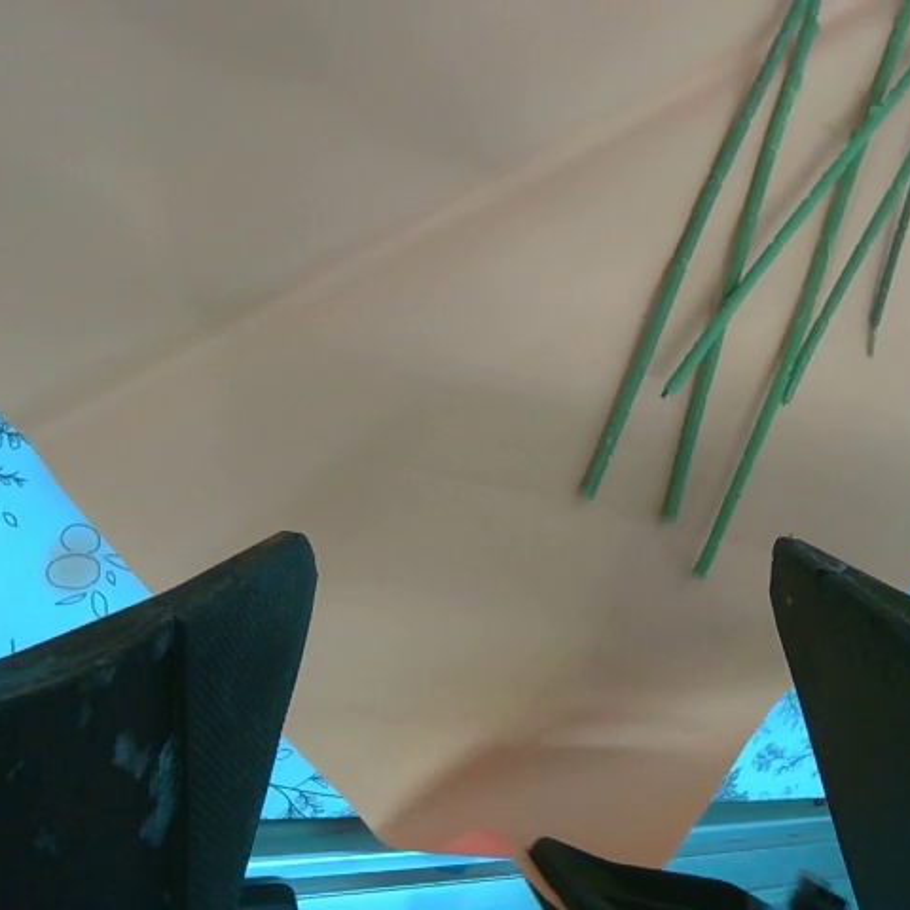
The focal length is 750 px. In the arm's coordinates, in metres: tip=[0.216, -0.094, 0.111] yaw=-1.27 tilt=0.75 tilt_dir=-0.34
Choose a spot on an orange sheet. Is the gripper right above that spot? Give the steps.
Orange sheet: at (315, 292)
Spot straight below the gripper: (387, 434)
Error right in the image ≈ -0.019 m
Error up in the image ≈ 0.046 m
Image right, in the arm's axes = (cos(yaw), sin(yaw)) = (cos(-1.27), sin(-1.27)) = (0.296, -0.955)
Image up, in the arm's axes = (-sin(yaw), cos(yaw)) = (0.955, 0.296)
Move = error right × image right + error up × image up = -0.019 × (0.296, -0.955) + 0.046 × (0.955, 0.296) = (0.038, 0.032) m
Goal = tip + move = (0.216, -0.094) + (0.038, 0.032) = (0.254, -0.062) m
Length of the move = √(0.038² + 0.032²) = 0.050 m
Lined up (within 0.02 m)? 0.050 ≥ 0.02, so no
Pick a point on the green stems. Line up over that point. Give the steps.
Green stems: at (706, 380)
Spot straight below the gripper: (387, 434)
Error right in the image ≈ 0.124 m
Error up in the image ≈ 0.006 m
Image right, in the arm's axes = (cos(yaw), sin(yaw)) = (cos(-1.27), sin(-1.27)) = (0.296, -0.955)
Image up, in the arm's axes = (-sin(yaw), cos(yaw)) = (0.955, 0.296)
Move = error right × image right + error up × image up = 0.124 × (0.296, -0.955) + 0.006 × (0.955, 0.296) = (0.042, -0.117) m
Goal = tip + move = (0.216, -0.094) + (0.042, -0.117) = (0.258, -0.211) m
Length of the move = √(0.042² + (-0.117)²) = 0.124 m
Already lined up (within 0.02 m)? 0.124 ≥ 0.02, so no
